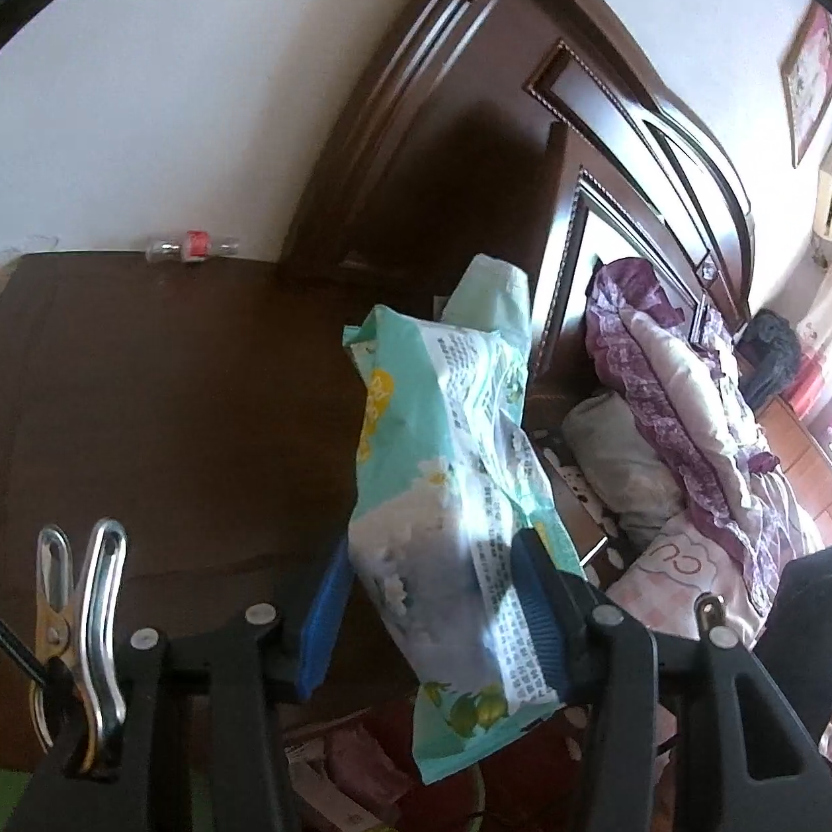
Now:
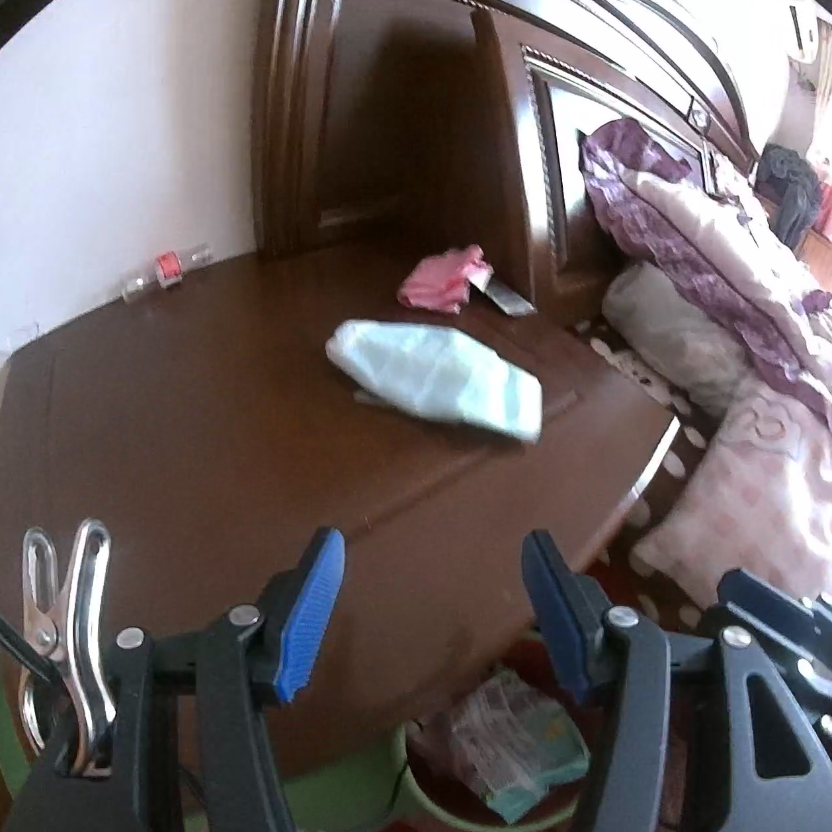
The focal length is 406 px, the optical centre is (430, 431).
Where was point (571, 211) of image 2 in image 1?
[565, 329]
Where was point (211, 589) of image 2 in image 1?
[161, 562]
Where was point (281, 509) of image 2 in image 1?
[245, 511]
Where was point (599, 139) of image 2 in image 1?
[612, 271]
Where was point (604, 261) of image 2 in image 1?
[576, 383]
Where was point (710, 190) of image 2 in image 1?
[694, 341]
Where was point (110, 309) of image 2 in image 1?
[128, 260]
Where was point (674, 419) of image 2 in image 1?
[604, 536]
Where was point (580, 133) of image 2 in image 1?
[598, 261]
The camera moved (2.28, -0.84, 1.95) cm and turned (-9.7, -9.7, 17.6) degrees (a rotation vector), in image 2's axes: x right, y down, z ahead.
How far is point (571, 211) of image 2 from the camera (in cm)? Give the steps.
In image 1: (565, 329)
Lens distortion: too large to triangulate
Estimated depth ≈ 35.7 cm
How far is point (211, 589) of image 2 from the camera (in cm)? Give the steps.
In image 1: (161, 562)
Lens distortion: too large to triangulate
Estimated depth ≈ 14.7 cm
